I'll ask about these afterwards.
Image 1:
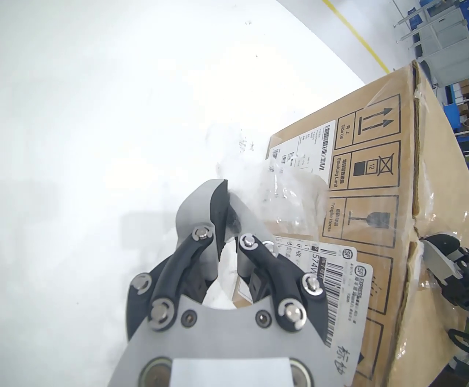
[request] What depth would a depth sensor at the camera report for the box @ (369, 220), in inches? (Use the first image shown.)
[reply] About 4.5 in from the camera.
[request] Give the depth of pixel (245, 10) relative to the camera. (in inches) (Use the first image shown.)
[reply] The depth is 9.8 in.
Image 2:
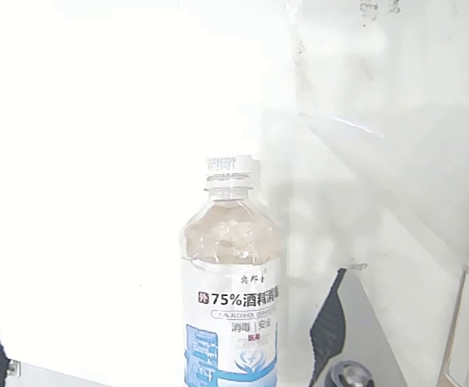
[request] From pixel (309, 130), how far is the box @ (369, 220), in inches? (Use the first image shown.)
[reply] Somewhere around 4.4 in.
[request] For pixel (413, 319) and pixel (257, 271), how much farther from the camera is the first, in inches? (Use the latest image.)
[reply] Approximately 2.1 in.
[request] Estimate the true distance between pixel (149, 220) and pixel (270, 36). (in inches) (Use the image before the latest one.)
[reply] roughly 13.2 in
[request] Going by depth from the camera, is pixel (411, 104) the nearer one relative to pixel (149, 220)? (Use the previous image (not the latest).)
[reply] Yes
